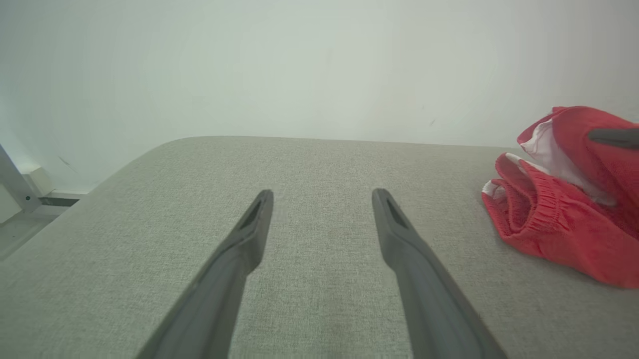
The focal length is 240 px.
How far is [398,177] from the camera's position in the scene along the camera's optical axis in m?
0.33

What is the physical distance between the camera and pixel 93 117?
0.64 metres

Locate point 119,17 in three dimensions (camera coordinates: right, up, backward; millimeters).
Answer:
(-455, 387, -521)

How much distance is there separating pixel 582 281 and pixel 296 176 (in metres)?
0.32

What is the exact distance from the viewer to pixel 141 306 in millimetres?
184

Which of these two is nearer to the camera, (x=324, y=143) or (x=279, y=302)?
(x=279, y=302)

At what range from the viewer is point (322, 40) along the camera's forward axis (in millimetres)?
538

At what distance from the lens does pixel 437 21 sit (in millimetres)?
509

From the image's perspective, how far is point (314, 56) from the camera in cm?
55.5

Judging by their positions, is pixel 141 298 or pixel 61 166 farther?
pixel 61 166

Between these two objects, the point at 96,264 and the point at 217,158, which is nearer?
the point at 96,264

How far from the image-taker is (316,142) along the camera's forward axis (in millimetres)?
443

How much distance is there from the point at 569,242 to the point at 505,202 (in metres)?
0.08

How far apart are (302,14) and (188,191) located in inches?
17.77

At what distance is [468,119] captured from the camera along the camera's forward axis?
0.61 meters

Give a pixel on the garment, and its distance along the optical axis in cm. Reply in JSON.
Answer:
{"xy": [564, 214], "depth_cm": 20.0}

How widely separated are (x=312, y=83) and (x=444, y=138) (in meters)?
0.38

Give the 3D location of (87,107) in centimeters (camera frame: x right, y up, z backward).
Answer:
(-62.9, 21.7, -62.8)
